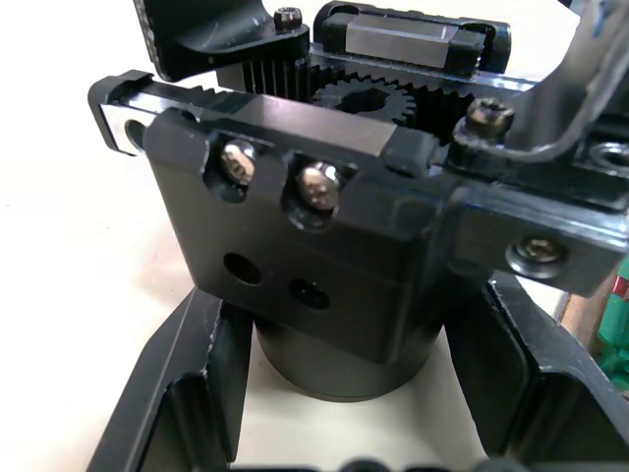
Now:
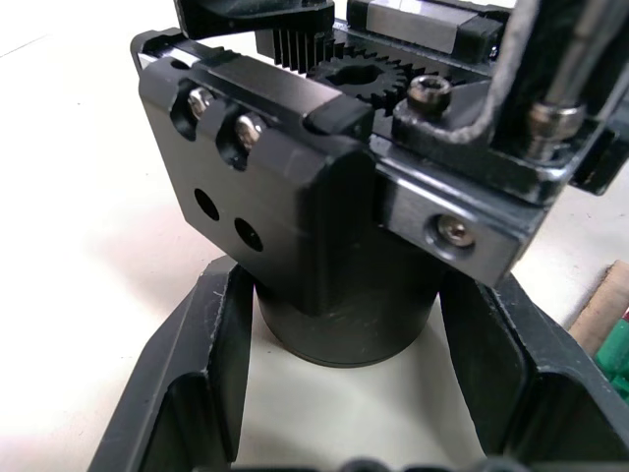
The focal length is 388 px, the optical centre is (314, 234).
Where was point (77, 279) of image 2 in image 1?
[51, 378]
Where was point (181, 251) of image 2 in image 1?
[169, 312]
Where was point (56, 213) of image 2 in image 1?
out of view
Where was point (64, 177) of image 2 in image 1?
out of view
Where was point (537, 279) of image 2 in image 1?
hidden
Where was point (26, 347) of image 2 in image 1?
out of view
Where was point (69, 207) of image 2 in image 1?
[8, 294]
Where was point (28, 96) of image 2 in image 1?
out of view
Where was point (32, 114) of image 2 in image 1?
out of view
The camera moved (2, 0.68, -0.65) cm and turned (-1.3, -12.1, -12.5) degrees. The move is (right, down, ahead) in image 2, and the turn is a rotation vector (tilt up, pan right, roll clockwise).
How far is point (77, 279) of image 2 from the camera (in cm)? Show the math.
Match in image 1: (51, 378)
Lens distortion: small
With the camera's turn undone = (51, 378) rotated by (1.3, 12.1, 12.5) degrees = (138, 308)
Shift in x = 138 - 77 = 61 px
Pixels from centre = 138 - 314 = -176 px
Depth = (focal length * move right - pixels from centre * move ahead) / shift = (388 * 2 - (-176) * (-0.65)) / 61 = (776 - 114.4) / 61 = 661.6 / 61 = 10.8 cm
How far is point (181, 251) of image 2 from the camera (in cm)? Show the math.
Match in image 1: (169, 312)
Lens distortion: small
With the camera's turn undone = (169, 312) rotated by (1.3, 12.1, 12.5) degrees = (245, 276)
Shift in x = 245 - 181 = 64 px
Pixels from centre = 245 - 314 = -69 px
Depth = (focal length * move right - pixels from centre * move ahead) / shift = (388 * 2 - (-69) * (-0.65)) / 64 = (776 - 44.85) / 64 = 731.15 / 64 = 11.4 cm
